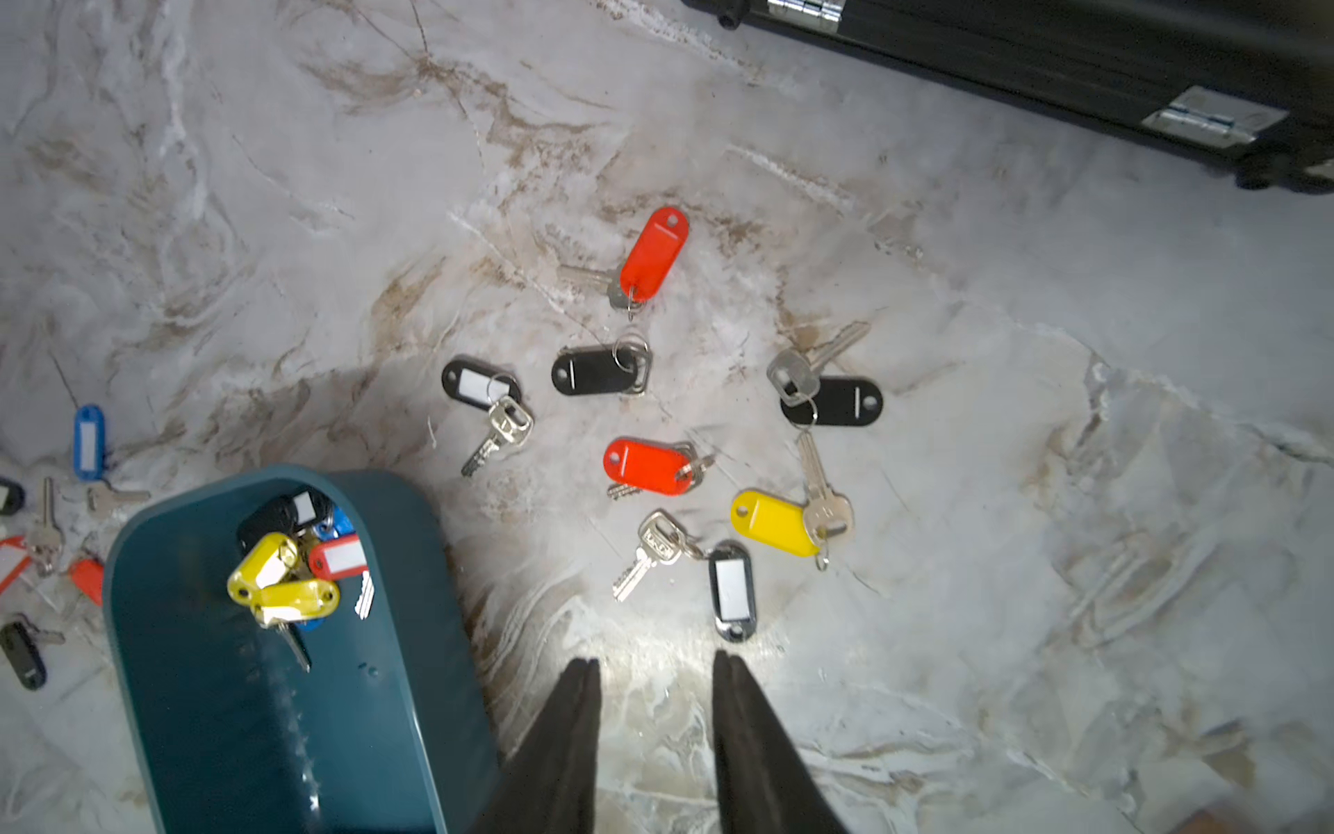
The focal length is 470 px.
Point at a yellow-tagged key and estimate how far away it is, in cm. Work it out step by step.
Location: (766, 519)
Opposite edges: (732, 506), (806, 533)
Size in the image = sqrt((806 - 732)^2 + (533 - 506)^2) = 79 px
True size ≈ 4.0 cm
Distance from the camera = focal length * true size / size in the image = 470 * 4.0 / 79 = 23.8 cm
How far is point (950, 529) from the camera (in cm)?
22.9
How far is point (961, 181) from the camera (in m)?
0.22
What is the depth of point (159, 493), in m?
0.31
